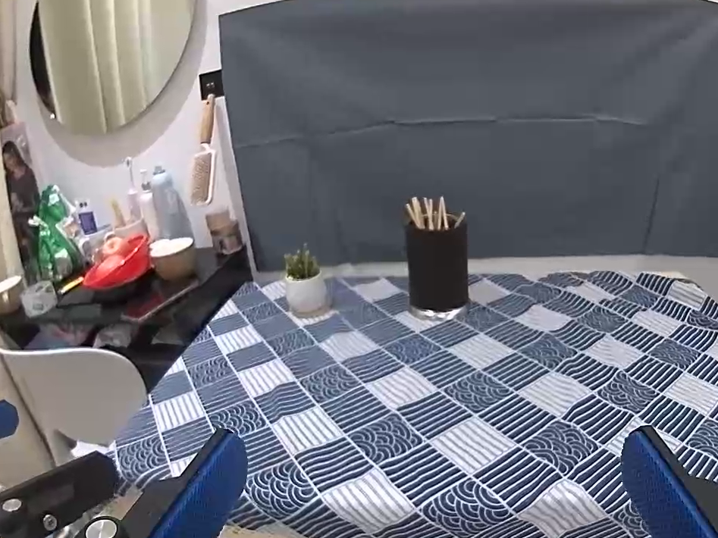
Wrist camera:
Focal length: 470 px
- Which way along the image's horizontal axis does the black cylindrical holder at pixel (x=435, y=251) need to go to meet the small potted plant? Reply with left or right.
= left
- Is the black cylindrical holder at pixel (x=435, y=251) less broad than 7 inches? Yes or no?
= yes
